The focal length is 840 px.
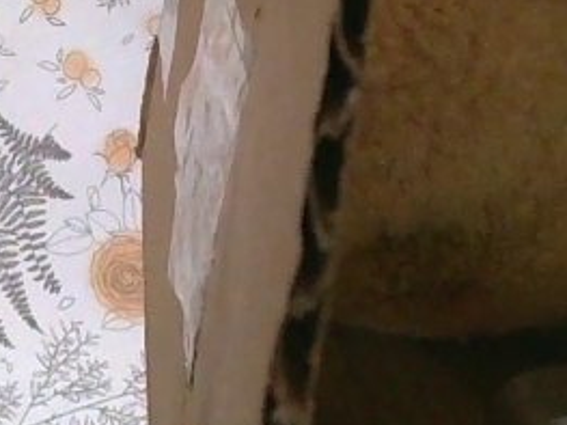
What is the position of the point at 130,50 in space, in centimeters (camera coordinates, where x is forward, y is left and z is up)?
(36.7, 6.8, 7.2)

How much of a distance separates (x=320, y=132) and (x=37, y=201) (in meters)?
0.352

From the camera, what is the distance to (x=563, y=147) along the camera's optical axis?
6.77 inches

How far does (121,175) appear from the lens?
1.237 ft

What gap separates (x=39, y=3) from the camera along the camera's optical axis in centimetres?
37.3

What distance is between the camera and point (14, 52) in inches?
14.91

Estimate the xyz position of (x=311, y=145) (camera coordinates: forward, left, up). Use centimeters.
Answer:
(5.6, -0.2, 0.4)

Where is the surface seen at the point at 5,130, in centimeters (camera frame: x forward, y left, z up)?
(38.6, 13.2, 3.9)

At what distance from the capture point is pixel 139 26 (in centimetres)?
36.4

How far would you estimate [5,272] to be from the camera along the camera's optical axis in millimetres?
397

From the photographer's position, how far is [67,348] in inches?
15.59

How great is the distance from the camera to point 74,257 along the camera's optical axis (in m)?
0.388

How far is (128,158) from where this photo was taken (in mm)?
375
